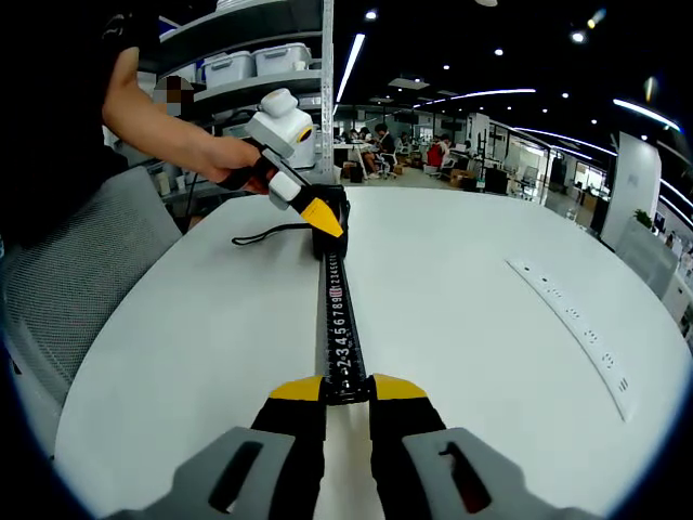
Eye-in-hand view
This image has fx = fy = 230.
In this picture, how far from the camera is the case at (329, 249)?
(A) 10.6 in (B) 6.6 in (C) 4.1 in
(A)
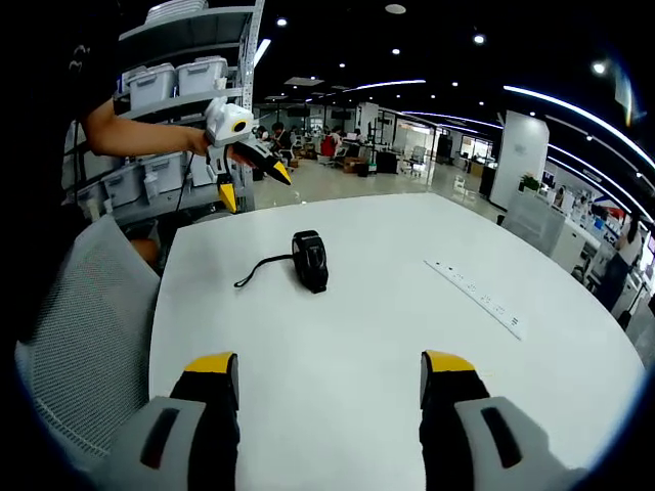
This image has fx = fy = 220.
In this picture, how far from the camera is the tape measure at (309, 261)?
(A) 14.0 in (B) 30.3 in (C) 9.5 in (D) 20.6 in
(A)
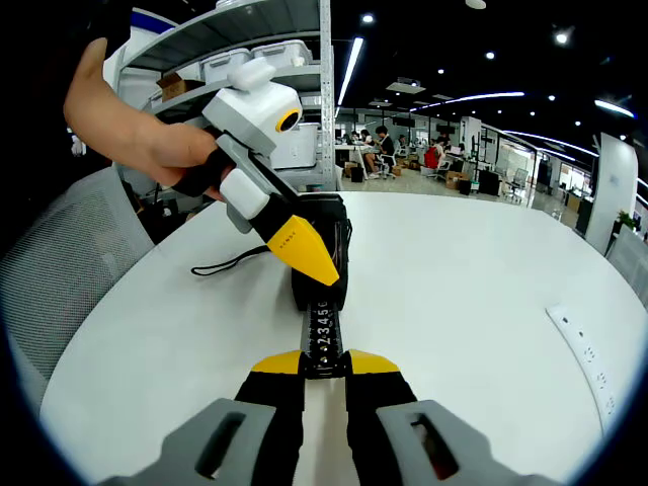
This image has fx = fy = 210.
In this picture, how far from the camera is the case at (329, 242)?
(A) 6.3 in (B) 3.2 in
(A)
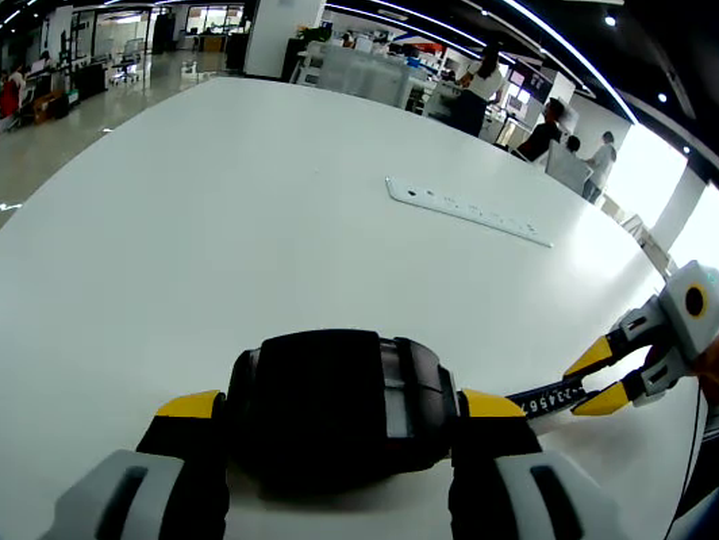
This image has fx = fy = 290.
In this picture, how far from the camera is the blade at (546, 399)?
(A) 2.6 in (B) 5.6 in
(B)
